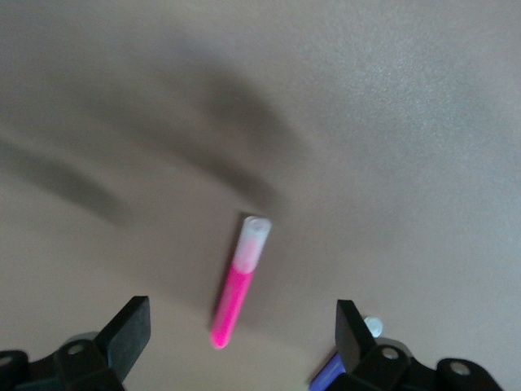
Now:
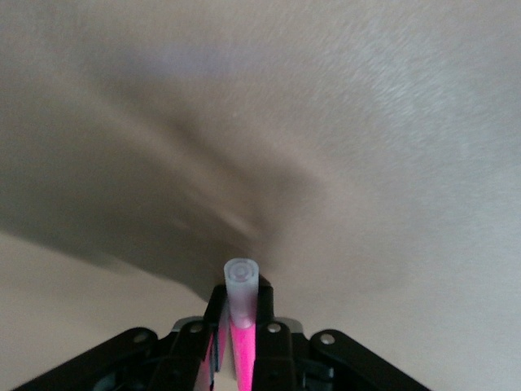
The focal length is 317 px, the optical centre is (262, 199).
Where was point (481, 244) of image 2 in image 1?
[436, 193]
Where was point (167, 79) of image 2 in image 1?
[196, 71]
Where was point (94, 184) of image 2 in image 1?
[141, 151]
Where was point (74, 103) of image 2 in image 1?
[131, 91]
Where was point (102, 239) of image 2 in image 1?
[144, 196]
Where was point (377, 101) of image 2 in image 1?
[343, 81]
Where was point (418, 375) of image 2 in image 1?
[403, 319]
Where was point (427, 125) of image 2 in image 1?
[382, 98]
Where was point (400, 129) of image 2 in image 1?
[362, 102]
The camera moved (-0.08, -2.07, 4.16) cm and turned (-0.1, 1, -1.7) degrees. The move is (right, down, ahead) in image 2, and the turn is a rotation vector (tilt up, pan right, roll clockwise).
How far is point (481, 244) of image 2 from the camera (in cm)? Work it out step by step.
In image 1: (436, 193)
Lens distortion: small
Without the rotation = (436, 193) rotated by (0.1, -1, 1.7) degrees = (429, 198)
Shift in x = 429 - 481 = -52 px
Pixels from centre = 429 - 262 = 167 px
Depth = (focal length * move right - pixels from centre * move ahead) / shift = (317 * (-0.08) - 167 * 4.16) / (-52) = (-25.36 - 694.72) / (-52) = -720.08 / (-52) = 13.8 cm
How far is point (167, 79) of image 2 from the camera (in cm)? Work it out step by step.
In image 1: (196, 71)
Lens distortion: small
Without the rotation = (196, 71) rotated by (0.1, -1, 1.7) degrees = (194, 68)
Shift in x = 194 - 167 = 27 px
Pixels from centre = 194 - 262 = -68 px
Depth = (focal length * move right - pixels from centre * move ahead) / shift = (317 * (-0.08) - (-68) * 4.16) / 27 = (-25.36 - (-282.88)) / 27 = 257.52 / 27 = 9.5 cm
